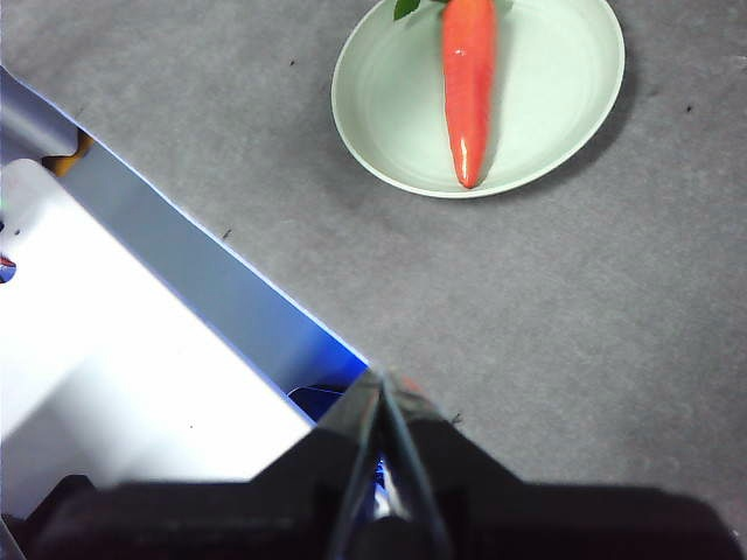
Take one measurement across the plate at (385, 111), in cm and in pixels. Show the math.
Actual size ≈ 19.1 cm
Edges: (332, 99), (615, 99)
Size in pixels = 615 - 332 = 283 px
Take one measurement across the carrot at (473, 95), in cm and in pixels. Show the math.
Actual size ≈ 3.1 cm
Edges: (445, 95), (491, 95)
Size in pixels = 491 - 445 = 46 px
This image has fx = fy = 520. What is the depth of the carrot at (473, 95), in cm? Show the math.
Distance = focal length * actual size / size in pixels = 520 * 3.1 / 46 = 35.0 cm
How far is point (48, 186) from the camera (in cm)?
46.0
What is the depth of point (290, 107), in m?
0.425
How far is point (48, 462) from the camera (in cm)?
36.7
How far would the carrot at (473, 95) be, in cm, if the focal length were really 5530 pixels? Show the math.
Distance = focal length * actual size / size in pixels = 5530 * 3.1 / 46 = 372.7 cm
